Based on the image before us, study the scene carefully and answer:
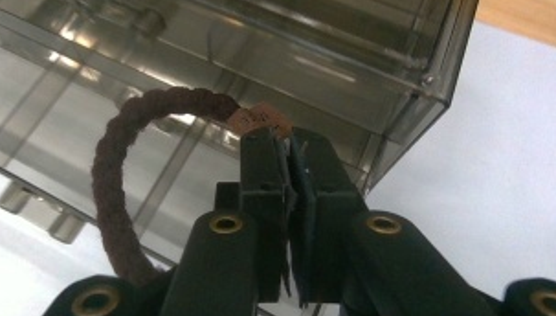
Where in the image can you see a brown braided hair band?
[114, 149]

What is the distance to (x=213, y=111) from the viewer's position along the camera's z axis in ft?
0.364

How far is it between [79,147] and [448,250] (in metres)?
0.202

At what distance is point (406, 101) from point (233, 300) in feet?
0.316

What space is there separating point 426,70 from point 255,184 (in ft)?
0.250

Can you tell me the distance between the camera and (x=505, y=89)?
261 millimetres

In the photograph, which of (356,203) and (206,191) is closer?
(356,203)

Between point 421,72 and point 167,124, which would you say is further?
point 167,124

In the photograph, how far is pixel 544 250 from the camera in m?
0.219

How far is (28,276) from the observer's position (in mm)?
180

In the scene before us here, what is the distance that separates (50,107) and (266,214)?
193 millimetres

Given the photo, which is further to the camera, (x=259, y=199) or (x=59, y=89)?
(x=59, y=89)

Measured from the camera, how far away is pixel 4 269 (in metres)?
0.180

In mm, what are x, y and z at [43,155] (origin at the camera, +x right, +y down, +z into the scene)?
(-128, -1, 205)

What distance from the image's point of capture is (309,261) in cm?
8.2

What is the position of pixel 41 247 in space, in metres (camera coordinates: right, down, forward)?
(-0.116, 0.044, 0.186)

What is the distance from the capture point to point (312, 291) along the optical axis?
8.3 cm

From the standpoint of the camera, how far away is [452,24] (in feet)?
0.456
